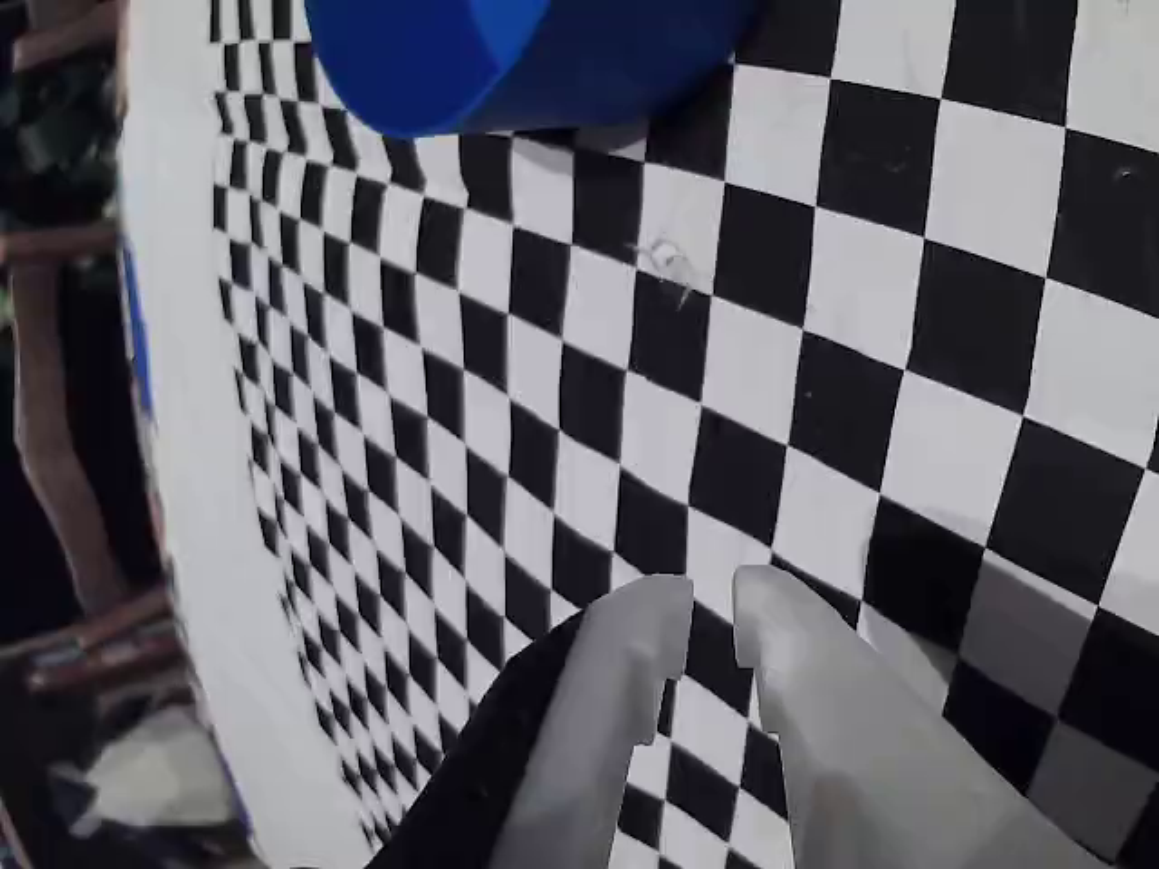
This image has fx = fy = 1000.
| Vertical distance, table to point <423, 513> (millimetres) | 0 |
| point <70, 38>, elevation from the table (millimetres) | 29 |
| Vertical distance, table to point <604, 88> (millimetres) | 18 |
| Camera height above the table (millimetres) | 118 |
